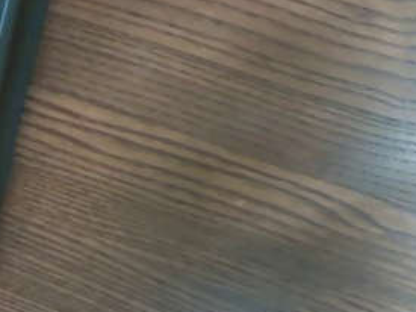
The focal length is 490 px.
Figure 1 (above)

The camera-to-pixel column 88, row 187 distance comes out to 11 in.
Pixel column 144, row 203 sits 11 in from the camera.
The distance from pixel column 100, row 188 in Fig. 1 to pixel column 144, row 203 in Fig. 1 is 1 in.
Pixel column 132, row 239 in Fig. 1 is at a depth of 11 in.
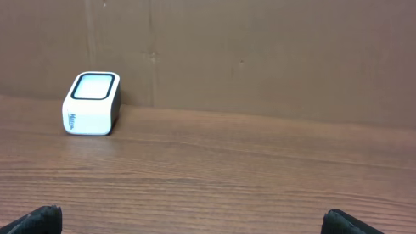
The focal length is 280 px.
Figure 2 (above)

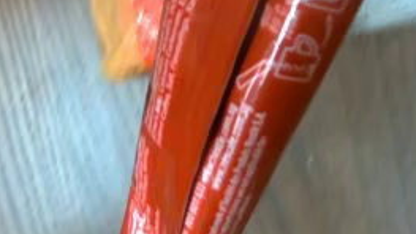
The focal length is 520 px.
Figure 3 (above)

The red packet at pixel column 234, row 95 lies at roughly 3 in from the camera.
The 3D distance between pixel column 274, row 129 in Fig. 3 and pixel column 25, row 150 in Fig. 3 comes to 9 in.
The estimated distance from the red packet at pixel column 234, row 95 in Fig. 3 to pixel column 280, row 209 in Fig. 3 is 7 in.
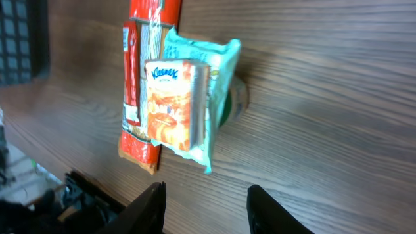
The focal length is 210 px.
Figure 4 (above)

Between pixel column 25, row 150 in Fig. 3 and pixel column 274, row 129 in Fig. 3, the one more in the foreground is pixel column 274, row 129 in Fig. 3.
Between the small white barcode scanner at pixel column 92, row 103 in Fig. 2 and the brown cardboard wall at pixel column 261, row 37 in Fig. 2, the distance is 14 in.
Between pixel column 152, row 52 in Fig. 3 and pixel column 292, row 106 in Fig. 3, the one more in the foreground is pixel column 292, row 106 in Fig. 3.
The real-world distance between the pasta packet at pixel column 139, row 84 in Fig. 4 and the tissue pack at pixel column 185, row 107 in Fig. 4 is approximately 7 in.
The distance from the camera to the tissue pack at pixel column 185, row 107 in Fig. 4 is 7 in.
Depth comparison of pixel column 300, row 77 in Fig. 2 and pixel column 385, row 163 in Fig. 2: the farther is pixel column 300, row 77 in Fig. 2.
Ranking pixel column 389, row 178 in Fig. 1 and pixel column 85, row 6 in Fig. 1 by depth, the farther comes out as pixel column 85, row 6 in Fig. 1.
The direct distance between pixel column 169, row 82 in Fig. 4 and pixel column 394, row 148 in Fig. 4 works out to 9 in.
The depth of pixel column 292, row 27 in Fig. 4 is 10 in.
